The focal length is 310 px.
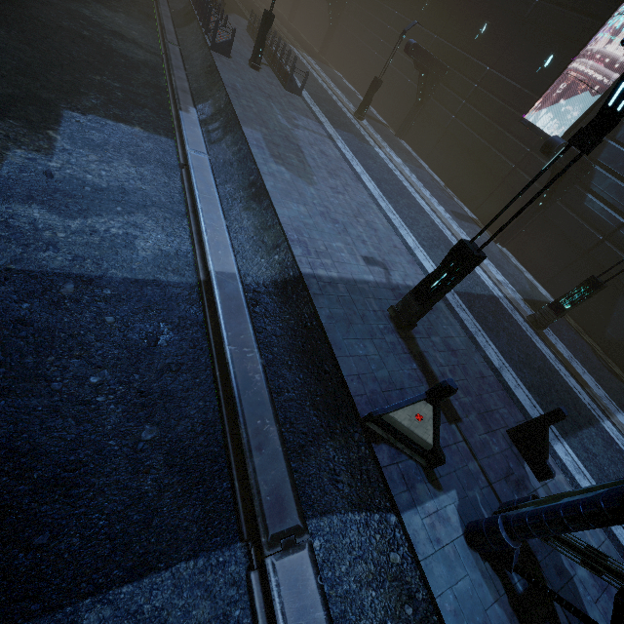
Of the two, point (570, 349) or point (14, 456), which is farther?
point (570, 349)

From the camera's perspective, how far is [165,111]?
1174 centimetres

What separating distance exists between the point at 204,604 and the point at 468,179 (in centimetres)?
2264

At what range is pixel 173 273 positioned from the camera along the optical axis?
7.05 m

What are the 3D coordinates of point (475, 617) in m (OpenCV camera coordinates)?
(2.23, 4.18, 4.26)

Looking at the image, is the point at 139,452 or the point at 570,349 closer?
the point at 139,452

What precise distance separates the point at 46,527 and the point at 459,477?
620cm

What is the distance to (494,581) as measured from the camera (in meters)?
4.72

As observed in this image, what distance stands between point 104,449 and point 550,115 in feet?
73.1

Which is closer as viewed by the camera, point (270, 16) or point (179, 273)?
point (179, 273)

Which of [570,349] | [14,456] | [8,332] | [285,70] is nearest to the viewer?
[14,456]

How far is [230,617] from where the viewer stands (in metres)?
3.98

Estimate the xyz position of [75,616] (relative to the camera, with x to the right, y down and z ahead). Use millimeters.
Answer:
(-2599, 3349, 3430)

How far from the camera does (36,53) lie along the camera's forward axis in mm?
10250

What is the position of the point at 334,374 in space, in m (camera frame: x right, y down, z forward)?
(0.45, 1.23, 6.11)

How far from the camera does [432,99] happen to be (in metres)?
21.8

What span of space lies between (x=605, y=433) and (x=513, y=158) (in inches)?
576

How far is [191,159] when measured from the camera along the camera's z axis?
905cm

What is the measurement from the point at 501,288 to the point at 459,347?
6217 millimetres

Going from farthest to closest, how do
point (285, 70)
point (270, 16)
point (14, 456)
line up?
point (285, 70), point (270, 16), point (14, 456)

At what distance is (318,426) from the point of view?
580 centimetres

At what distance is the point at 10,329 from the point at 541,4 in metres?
26.0

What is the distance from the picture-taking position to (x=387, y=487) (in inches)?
195
